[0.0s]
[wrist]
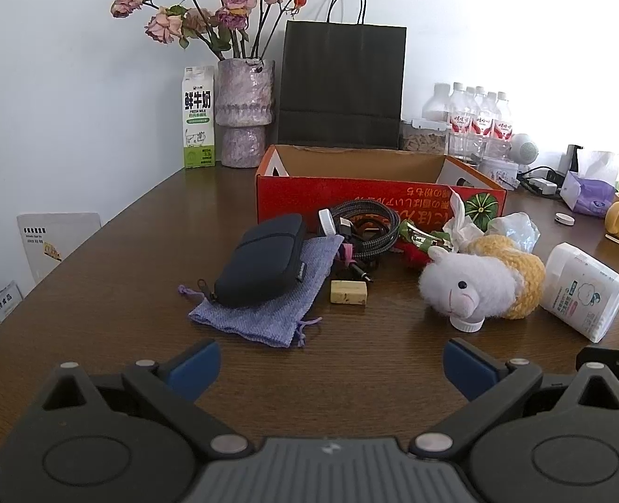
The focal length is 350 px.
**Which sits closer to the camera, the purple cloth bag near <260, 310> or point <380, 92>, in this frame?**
purple cloth bag near <260, 310>

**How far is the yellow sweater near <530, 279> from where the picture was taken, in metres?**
0.250

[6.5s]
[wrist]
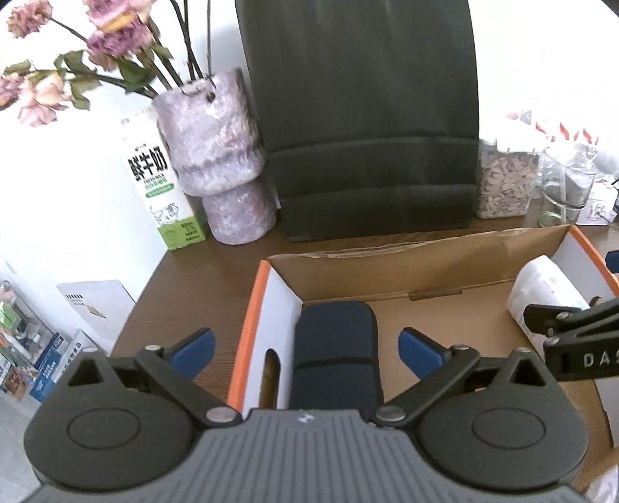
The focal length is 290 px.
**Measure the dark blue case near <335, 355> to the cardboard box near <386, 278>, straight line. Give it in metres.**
0.095

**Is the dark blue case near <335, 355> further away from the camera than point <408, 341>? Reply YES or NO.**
YES.

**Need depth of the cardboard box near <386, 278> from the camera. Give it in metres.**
0.272

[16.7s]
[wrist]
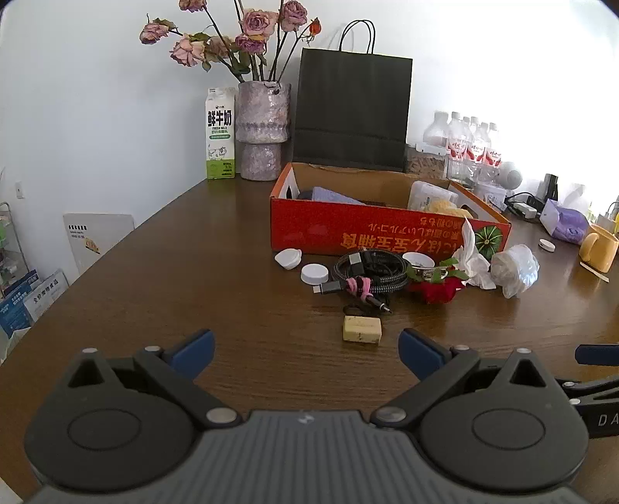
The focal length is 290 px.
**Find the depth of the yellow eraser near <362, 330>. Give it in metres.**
0.233

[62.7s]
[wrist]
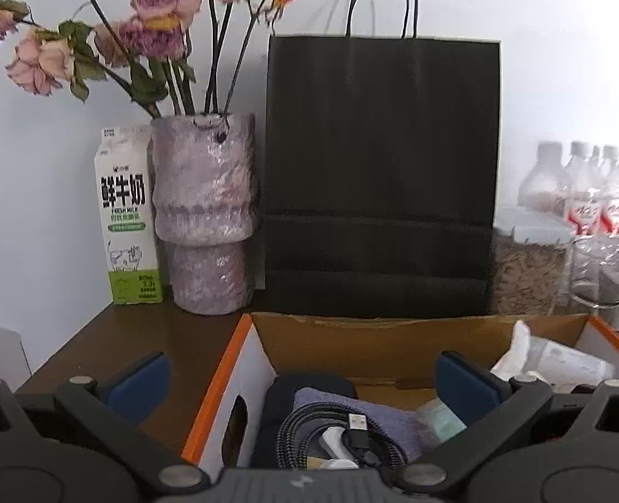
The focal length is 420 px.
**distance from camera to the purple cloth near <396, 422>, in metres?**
0.283

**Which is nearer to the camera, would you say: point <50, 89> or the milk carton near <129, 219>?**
point <50, 89>

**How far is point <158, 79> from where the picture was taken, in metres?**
0.420

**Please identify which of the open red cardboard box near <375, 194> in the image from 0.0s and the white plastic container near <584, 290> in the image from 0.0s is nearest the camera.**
white plastic container

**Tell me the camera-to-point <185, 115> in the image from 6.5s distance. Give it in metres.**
0.285

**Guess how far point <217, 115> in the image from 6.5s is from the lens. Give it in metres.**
0.296

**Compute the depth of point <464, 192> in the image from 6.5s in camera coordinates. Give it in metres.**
0.319

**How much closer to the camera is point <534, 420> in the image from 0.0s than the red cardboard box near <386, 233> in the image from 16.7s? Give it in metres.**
0.283

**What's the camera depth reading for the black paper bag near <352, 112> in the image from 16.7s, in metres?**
0.581

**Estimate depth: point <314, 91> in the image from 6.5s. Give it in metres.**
0.278

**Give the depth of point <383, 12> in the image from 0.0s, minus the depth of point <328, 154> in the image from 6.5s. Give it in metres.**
0.348

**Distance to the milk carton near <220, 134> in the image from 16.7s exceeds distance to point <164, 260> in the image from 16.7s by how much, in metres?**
0.298

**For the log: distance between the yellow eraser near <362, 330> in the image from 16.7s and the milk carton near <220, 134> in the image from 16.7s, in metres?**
0.599

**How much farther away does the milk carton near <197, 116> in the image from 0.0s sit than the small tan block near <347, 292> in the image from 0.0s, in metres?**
0.415

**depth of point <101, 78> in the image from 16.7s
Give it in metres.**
0.631

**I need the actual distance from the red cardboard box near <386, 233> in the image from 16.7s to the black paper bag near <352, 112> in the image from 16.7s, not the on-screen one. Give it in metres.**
0.381

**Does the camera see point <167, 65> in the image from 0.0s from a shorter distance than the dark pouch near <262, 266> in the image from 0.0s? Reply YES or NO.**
NO.

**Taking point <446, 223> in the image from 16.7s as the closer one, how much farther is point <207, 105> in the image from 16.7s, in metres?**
0.269

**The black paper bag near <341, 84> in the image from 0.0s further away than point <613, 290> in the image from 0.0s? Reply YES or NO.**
YES.

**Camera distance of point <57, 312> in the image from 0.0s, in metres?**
0.271

